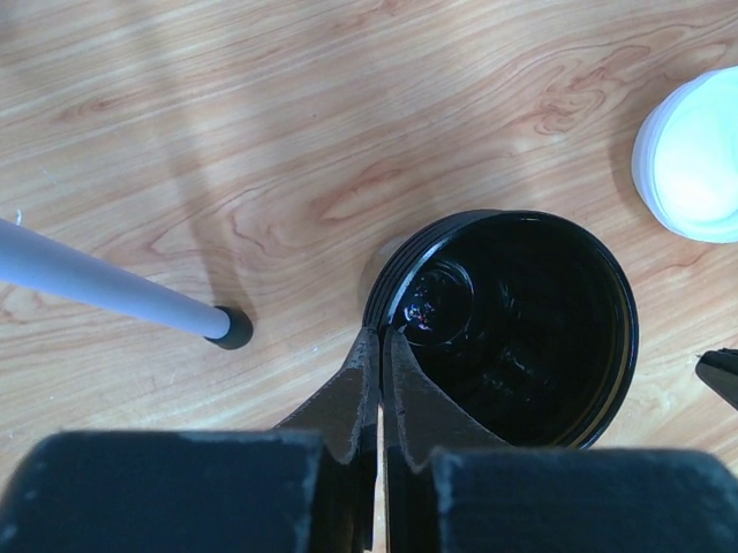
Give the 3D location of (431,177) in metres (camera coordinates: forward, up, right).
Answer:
(0.262, 0.052, 0.033)

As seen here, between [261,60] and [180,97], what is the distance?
0.042 meters

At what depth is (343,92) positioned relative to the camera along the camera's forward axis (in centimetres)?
24.9

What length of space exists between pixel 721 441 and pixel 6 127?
44.5cm

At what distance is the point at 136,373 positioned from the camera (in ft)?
0.819

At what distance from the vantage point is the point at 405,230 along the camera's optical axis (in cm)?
26.4

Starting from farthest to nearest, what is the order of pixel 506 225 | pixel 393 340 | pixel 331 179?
pixel 331 179, pixel 506 225, pixel 393 340

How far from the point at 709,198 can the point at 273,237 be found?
0.242 metres

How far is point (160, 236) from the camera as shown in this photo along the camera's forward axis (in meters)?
0.243

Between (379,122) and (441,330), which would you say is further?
(379,122)

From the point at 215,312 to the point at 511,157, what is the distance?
0.173 meters

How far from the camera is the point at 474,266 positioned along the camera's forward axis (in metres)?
0.210

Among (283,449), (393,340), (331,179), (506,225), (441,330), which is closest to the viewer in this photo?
(283,449)

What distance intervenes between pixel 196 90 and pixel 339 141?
0.071m

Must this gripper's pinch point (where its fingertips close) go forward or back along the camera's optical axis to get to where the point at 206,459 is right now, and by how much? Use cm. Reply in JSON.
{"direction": "back", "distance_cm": 11.5}

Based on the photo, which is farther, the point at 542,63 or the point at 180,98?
the point at 542,63

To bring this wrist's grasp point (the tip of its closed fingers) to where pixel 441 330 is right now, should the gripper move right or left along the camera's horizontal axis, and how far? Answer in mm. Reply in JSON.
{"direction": "right", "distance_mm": 28}

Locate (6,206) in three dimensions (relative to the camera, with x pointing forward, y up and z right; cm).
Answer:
(23.0, 3.2, -16.4)

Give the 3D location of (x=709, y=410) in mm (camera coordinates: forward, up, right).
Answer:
(316, -88, 224)

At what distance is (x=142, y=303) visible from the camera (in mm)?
163

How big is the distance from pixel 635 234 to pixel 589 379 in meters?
0.156

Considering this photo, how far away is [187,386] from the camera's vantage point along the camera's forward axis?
0.836 ft

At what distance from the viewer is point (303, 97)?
246 mm

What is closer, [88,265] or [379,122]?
[88,265]

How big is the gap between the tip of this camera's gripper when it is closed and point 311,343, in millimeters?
120

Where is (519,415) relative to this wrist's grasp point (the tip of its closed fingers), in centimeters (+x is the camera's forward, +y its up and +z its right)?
(3.5, -3.3, 5.2)

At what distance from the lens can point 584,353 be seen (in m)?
0.175
